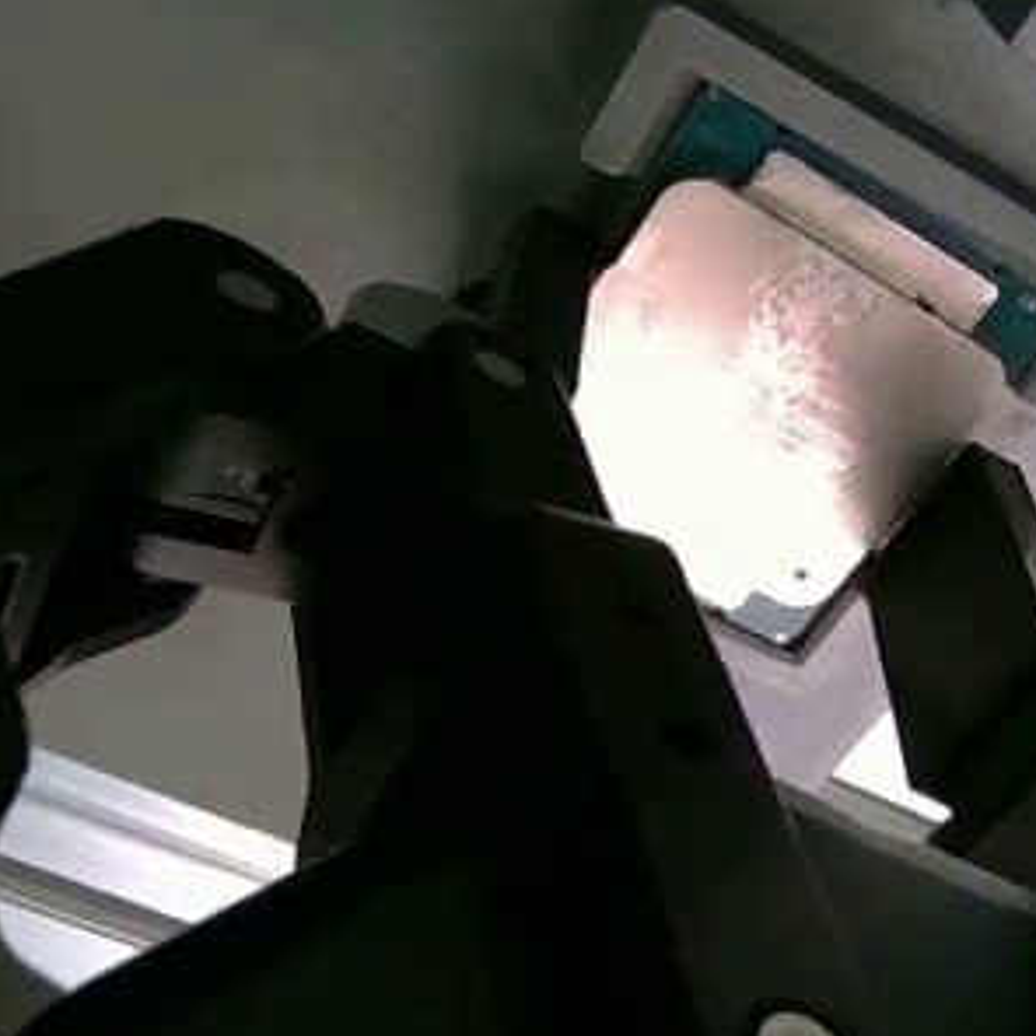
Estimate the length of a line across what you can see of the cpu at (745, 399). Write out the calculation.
True size ≈ 4.2 cm
Opposite edges: (597, 284), (898, 518)
Apparent size = √((898 - 597)² + (518 - 284)²) = 381 px
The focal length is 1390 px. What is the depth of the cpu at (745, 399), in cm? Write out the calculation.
Depth = focal length · true size / apparent size = 1390 · 4.2 / 381 = 15.3 cm
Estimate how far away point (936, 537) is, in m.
0.151
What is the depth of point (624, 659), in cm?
8.5
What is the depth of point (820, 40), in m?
0.141
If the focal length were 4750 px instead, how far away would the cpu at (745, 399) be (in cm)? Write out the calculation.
Depth = focal length · true size / apparent size = 4750 · 4.2 / 381 = 52.4 cm
